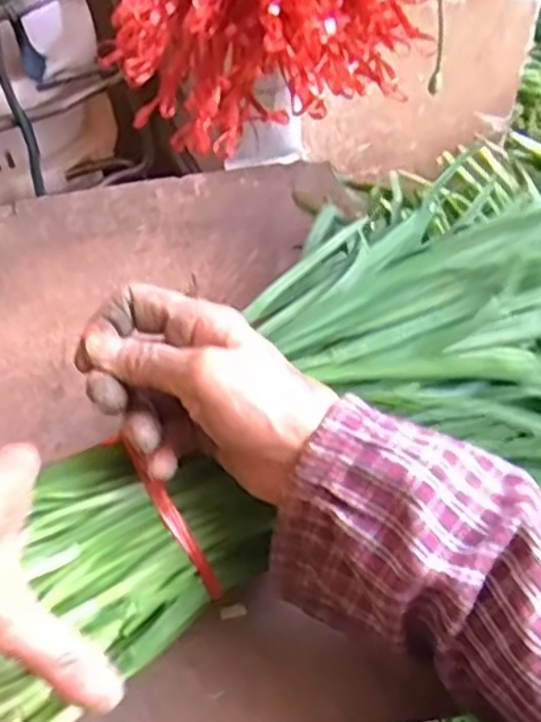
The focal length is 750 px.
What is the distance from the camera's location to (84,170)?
2.279 feet

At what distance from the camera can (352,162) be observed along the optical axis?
2.788 feet

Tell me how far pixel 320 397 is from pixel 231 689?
16.2 cm

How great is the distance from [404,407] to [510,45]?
0.62 m

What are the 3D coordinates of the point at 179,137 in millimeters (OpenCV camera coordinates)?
(-73, -166, 629)

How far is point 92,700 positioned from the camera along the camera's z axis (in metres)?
0.24

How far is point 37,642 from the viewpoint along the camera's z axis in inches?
9.29

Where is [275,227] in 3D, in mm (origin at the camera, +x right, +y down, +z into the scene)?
(2, -89, 566)

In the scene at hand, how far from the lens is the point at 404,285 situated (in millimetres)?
422

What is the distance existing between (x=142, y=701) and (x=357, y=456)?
175 millimetres

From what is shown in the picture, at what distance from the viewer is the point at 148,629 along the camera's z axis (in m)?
0.31

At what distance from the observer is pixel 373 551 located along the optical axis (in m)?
0.28

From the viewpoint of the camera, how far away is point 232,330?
0.31m

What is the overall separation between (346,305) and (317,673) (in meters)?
0.19

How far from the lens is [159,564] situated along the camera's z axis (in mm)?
319

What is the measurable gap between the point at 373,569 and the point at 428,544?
0.02 metres

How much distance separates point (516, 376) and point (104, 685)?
26.6 cm

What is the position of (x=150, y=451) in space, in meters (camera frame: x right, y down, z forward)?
(-0.050, 0.039, 0.304)
